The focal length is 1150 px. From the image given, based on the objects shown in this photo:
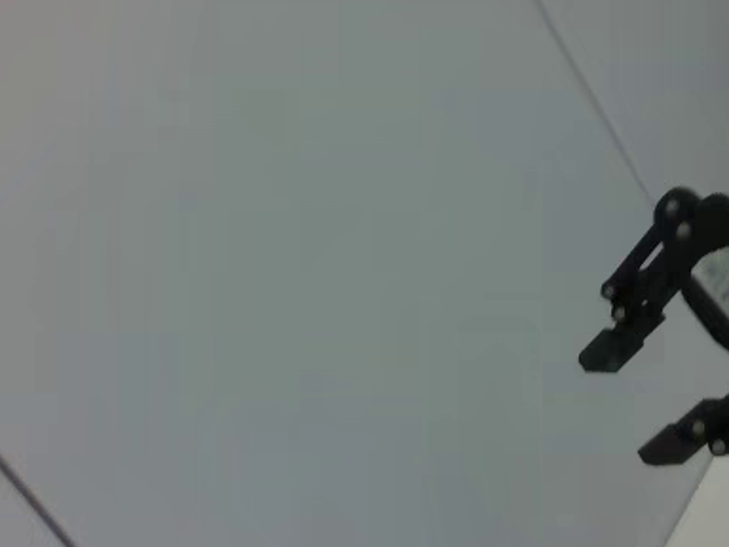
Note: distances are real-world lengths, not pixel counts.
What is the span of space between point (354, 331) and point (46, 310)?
0.149 meters

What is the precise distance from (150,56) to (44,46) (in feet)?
0.152

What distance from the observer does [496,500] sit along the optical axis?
0.562 meters

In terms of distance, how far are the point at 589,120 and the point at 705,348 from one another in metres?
0.153

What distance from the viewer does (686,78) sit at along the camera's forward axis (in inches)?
27.55

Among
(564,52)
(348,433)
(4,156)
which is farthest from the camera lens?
(564,52)

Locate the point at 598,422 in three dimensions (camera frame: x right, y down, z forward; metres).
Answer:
(0.123, 0.079, 0.618)

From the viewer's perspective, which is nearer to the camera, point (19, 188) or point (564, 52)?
point (19, 188)

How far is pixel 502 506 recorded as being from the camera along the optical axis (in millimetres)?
563

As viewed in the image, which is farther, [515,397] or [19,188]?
[515,397]

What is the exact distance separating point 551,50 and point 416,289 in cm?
16.8

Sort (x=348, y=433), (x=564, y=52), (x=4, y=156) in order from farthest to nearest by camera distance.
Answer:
(x=564, y=52), (x=348, y=433), (x=4, y=156)

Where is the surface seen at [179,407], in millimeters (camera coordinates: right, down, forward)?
(-73, 53, 454)

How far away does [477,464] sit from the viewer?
0.557 meters

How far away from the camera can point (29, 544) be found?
0.405 meters

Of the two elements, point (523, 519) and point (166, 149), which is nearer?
point (166, 149)

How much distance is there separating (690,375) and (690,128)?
0.145 meters

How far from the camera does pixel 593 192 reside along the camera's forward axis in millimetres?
640

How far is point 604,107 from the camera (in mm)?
648

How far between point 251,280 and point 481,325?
138mm

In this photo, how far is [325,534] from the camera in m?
0.492

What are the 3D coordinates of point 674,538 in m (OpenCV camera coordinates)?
(0.163, 0.140, 0.622)

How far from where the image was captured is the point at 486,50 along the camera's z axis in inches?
23.49
